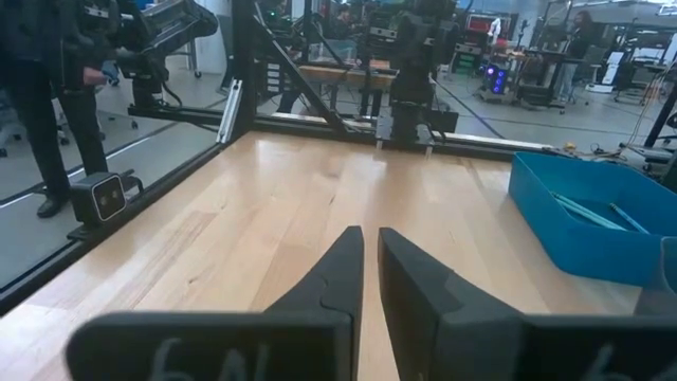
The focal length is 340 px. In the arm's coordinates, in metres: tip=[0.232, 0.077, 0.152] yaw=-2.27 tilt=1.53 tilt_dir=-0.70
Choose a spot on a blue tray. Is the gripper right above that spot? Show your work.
Blue tray: at (596, 252)
Going straight down, the gripper lands: below the image
Offset right in the image ≈ 0.280 m
Offset up in the image ≈ 0.221 m
Image right, in the arm's axes = (cos(yaw), sin(yaw)) = (cos(-2.27), sin(-2.27)) = (-0.644, -0.765)
Image up, in the arm's axes = (-sin(yaw), cos(yaw)) = (0.765, -0.644)
Move = offset right · image right + offset up · image up = 0.280 · (-0.644, -0.765) + 0.221 · (0.765, -0.644) = (-0.011, -0.357) m
Goal = tip + move = (0.232, 0.077) + (-0.011, -0.357) = (0.221, -0.280) m
Distance to move = √((-0.011)² + (-0.357)²) = 0.357 m
Lined up (within 0.02 m)? 0.357 ≥ 0.02, so no
